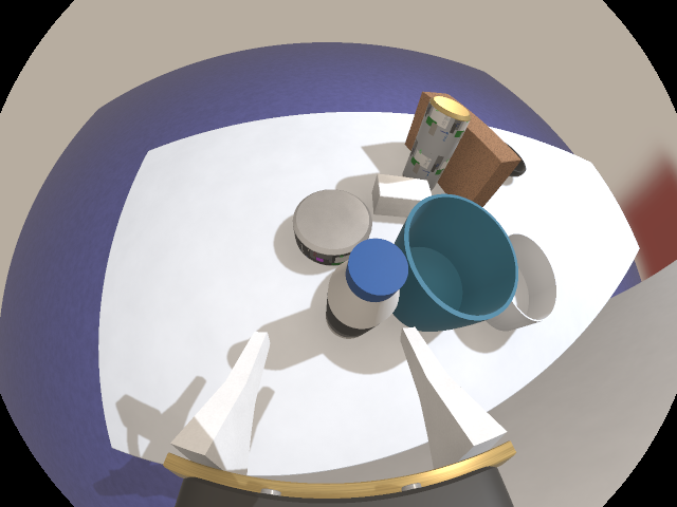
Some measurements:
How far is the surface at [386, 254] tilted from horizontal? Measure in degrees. about 0°
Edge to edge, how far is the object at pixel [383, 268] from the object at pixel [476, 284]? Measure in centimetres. about 1.4 centimetres
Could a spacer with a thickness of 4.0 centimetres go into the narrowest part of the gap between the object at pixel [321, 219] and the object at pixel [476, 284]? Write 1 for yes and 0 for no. 0
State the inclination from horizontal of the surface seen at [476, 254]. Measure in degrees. about 87°
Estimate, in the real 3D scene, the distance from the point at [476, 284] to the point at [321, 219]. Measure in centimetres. about 18.5 centimetres
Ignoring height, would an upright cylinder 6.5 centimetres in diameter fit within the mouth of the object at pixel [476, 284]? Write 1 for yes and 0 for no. 1
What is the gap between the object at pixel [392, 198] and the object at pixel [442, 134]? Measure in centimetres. about 1.0 centimetres
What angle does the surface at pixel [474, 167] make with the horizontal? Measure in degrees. about 90°
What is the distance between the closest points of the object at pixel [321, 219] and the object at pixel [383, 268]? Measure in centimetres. about 3.2 centimetres
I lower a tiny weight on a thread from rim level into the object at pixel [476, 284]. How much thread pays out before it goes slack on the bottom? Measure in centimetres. about 8.8 centimetres
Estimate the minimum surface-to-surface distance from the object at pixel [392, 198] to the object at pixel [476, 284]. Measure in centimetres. about 3.7 centimetres
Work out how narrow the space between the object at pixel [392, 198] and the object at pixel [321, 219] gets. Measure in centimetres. about 1.9 centimetres
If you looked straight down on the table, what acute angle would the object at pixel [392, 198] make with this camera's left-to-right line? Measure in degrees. about 1°
